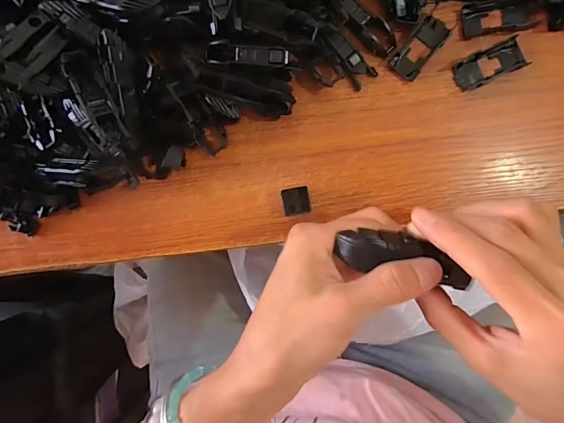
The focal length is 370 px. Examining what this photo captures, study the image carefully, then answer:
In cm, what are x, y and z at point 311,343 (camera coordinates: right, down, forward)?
(1.4, 6.1, 17.6)

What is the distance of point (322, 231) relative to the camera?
0.199 metres

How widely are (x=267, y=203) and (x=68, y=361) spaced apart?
51.7cm

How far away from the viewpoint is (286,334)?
180 mm

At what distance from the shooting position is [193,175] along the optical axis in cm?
29.0

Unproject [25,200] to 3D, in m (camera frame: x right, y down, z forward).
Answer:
(-0.185, -0.009, 0.286)

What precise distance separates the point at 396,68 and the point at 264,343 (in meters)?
0.214

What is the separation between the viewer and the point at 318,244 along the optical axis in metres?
0.197

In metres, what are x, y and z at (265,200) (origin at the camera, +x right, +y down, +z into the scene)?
(-0.012, -0.009, 0.285)

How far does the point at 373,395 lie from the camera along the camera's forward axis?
351 mm

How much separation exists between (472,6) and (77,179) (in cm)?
31.2

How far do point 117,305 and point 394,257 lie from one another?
0.668m

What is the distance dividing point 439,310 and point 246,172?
16.6 cm

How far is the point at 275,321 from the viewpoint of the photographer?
0.184 meters

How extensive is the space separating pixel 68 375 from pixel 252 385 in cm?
55.7

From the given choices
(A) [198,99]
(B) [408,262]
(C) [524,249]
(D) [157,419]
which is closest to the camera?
(C) [524,249]

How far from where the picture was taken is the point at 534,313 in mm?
148

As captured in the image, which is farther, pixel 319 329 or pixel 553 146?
pixel 553 146

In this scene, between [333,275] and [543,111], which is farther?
[543,111]

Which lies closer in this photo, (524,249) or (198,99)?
(524,249)

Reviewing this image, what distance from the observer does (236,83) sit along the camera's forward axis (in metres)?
0.249

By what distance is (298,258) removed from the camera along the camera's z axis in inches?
7.64

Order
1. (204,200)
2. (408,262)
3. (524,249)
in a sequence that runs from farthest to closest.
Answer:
(204,200), (408,262), (524,249)
